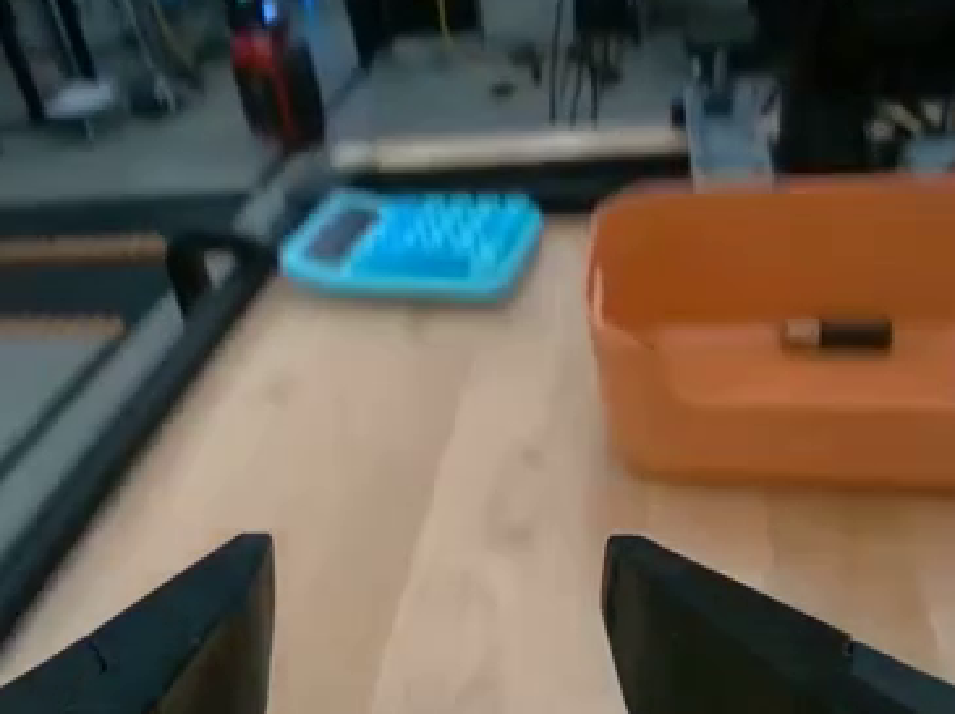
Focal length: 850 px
- Approach-axis distance from fingertips to the orange tray at pixel (817, 435), please.
- 20.9 cm
- Is the orange tray at pixel (817, 435) to your left, gripper-wise? (yes/no)
- No
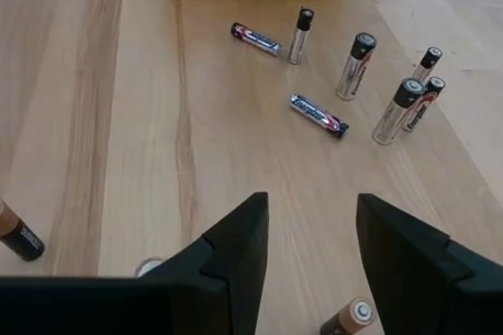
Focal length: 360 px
- Approach-axis distance from fingertips to the copper-topped batteries, please.
- 2.0 cm
- Is the copper-topped batteries to your left, gripper-wise? (yes/no)
- Yes
